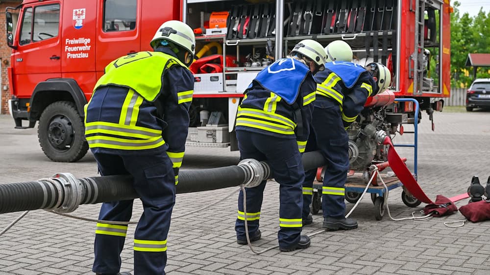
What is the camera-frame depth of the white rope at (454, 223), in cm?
649.2
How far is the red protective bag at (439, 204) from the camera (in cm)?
695.7
